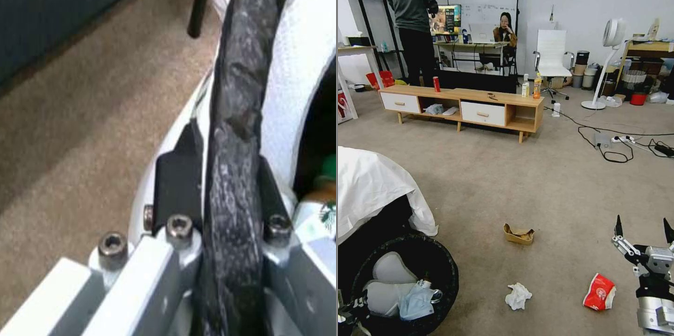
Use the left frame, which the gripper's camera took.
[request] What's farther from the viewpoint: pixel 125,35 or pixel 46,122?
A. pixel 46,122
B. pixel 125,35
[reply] B
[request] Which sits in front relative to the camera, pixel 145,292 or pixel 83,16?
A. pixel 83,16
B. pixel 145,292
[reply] B
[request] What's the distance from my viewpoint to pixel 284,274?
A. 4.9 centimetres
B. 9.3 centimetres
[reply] B
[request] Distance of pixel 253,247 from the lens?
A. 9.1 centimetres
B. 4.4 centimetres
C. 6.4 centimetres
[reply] A
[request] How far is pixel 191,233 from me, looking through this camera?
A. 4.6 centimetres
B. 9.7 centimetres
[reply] B
